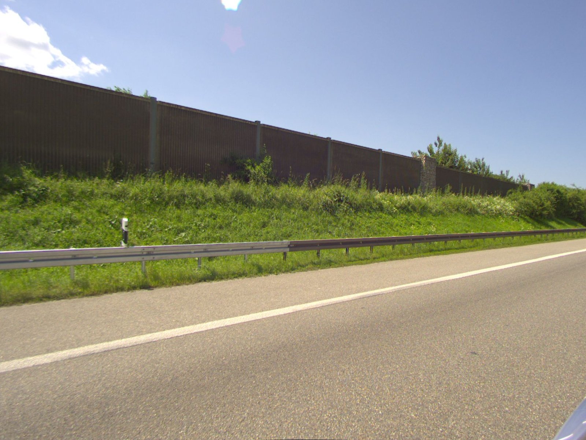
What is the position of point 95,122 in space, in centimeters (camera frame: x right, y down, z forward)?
(-706, -337, 1323)

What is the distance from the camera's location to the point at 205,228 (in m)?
12.8

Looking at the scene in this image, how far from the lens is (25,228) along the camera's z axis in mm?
9626

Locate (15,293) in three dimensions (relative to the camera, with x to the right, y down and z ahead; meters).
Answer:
(-4.80, 1.22, 6.48)

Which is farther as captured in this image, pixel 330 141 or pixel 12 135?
pixel 330 141

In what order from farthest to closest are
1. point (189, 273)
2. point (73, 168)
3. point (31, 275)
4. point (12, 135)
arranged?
1. point (73, 168)
2. point (12, 135)
3. point (189, 273)
4. point (31, 275)

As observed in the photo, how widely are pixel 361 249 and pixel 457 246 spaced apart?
6.09 meters

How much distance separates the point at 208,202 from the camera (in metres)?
13.8

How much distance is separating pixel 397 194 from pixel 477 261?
33.3 feet

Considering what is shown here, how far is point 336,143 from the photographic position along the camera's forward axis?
69.6 ft

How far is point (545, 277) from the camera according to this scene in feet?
29.5

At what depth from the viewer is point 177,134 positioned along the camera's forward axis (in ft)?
49.7

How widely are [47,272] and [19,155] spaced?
5735mm

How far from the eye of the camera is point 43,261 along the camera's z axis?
675 cm

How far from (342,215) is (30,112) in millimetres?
12710

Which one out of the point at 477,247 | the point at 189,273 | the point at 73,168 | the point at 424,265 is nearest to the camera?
the point at 189,273

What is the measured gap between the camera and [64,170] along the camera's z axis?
1258 cm

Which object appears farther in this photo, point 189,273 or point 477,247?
point 477,247

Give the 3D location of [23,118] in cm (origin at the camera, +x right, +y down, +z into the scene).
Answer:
(-863, -312, 1197)

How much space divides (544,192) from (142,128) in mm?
40936

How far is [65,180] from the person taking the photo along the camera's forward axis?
441 inches

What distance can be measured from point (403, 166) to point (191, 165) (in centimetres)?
1595
